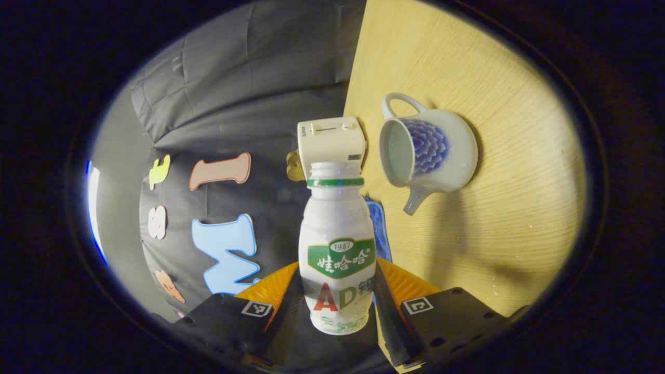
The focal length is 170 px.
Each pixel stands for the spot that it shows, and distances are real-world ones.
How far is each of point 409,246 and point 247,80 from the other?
32.63 inches

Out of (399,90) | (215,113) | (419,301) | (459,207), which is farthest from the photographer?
(215,113)

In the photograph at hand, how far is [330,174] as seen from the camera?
4.06 inches

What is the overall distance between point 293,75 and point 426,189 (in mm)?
698

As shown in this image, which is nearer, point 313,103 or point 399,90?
point 399,90

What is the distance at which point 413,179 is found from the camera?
114mm

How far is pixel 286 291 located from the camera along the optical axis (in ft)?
0.29

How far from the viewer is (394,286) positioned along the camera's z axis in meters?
0.09

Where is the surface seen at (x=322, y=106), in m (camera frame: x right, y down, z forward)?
(-0.041, -0.365, 0.568)

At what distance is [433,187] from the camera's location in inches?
4.76

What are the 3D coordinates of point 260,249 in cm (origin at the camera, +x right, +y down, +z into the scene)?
(-24.8, 23.1, 49.7)

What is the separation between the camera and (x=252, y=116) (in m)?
0.56

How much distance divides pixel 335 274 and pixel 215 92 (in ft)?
2.77

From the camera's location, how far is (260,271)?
46.6 centimetres

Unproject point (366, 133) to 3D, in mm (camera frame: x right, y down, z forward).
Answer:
(83, -161, 392)

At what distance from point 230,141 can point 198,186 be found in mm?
272

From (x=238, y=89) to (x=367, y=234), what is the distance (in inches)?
29.65

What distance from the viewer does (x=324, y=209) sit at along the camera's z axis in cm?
10.2

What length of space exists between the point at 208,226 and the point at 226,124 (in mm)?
491

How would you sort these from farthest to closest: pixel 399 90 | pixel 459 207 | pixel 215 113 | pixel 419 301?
1. pixel 215 113
2. pixel 399 90
3. pixel 459 207
4. pixel 419 301

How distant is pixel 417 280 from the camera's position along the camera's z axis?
89 millimetres

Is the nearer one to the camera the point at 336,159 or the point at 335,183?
the point at 335,183

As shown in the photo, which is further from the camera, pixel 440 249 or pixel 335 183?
pixel 440 249
